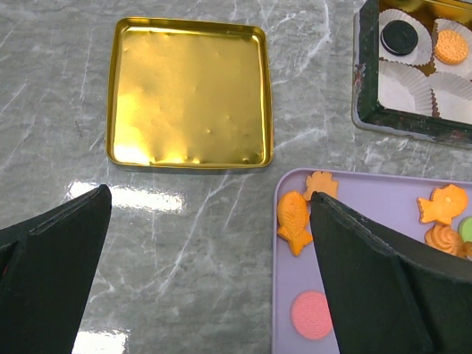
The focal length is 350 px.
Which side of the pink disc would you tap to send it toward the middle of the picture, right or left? right
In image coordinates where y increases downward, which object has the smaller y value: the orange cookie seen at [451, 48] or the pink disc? the orange cookie
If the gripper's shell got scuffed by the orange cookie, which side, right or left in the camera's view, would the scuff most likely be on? right
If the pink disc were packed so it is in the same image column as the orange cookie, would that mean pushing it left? no
